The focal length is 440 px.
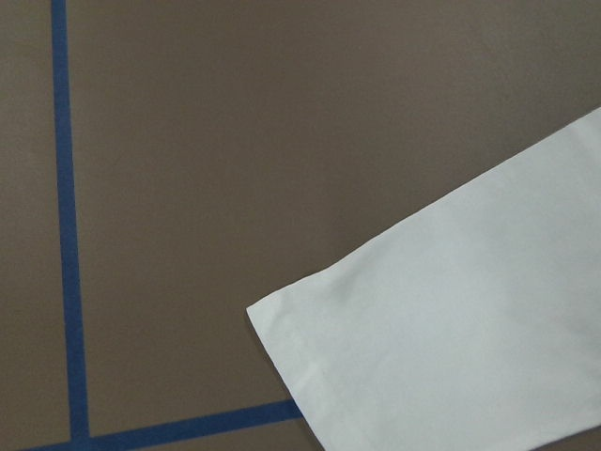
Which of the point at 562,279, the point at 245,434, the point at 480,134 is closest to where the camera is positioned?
the point at 245,434

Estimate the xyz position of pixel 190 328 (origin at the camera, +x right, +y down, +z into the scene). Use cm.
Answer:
(-6.3, 5.7, 24.8)

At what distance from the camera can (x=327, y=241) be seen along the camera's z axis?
26.0cm

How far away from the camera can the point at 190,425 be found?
236mm

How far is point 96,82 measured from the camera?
0.28 metres

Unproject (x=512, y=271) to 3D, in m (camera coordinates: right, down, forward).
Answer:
(0.124, 0.025, 0.257)

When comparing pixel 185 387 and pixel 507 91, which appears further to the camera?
pixel 507 91

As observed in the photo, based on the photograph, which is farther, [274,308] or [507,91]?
[507,91]

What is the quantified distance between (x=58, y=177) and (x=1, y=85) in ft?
0.26

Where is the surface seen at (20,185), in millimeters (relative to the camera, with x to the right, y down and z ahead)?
(-172, -26, 266)

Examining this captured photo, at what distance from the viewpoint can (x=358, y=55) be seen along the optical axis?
289 mm

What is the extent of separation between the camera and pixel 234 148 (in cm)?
27.3

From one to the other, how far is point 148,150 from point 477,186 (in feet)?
0.67

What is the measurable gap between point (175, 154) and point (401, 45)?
16.5 cm

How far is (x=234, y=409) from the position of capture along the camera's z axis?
23.8 cm

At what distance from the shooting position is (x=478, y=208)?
26.5 cm

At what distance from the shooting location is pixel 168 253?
0.845 ft

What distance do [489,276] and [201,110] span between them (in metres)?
0.20

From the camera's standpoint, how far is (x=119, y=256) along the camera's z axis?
0.843ft

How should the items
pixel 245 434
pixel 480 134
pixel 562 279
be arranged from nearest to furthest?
1. pixel 245 434
2. pixel 562 279
3. pixel 480 134

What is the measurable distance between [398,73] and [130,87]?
175 millimetres

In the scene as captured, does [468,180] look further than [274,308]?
Yes

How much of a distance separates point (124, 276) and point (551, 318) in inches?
9.75
